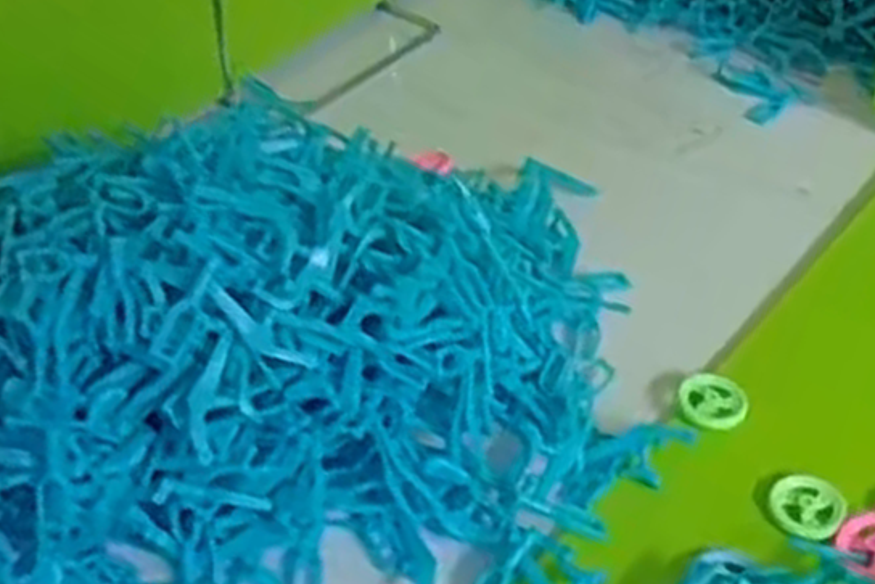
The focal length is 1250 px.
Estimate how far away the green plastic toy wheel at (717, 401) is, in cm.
52.9
